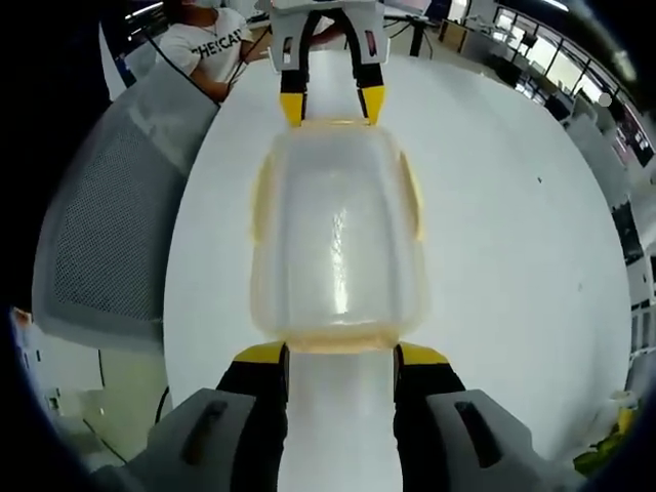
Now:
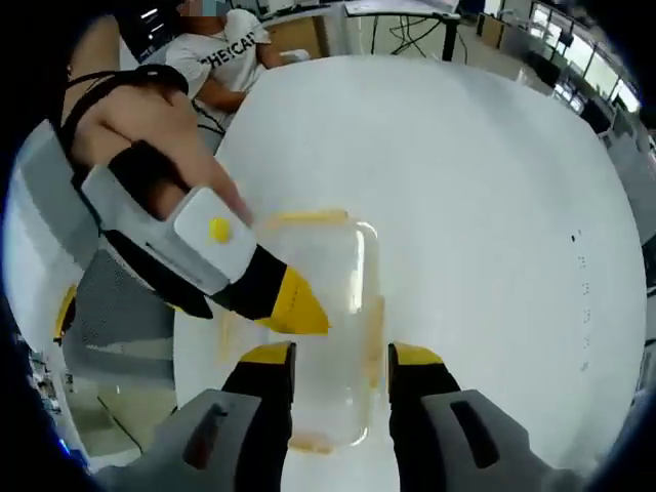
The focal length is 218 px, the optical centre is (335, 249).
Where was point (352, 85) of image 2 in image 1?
[339, 69]
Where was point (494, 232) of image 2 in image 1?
[473, 167]
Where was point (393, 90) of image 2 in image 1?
hidden
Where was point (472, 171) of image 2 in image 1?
[446, 127]
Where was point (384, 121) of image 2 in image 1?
hidden
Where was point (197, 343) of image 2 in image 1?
[197, 285]
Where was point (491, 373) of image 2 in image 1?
[503, 277]
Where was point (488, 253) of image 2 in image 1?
[471, 180]
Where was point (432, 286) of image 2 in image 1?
[433, 200]
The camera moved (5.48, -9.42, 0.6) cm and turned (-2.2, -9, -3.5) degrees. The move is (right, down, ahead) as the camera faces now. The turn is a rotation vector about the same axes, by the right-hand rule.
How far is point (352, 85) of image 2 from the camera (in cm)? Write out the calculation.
Match in image 1: (339, 69)
Lens distortion: too large to triangulate
Depth ≈ 32.2 cm
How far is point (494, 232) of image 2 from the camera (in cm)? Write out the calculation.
Match in image 1: (473, 167)
Lens distortion: too large to triangulate
Depth ≈ 20.7 cm
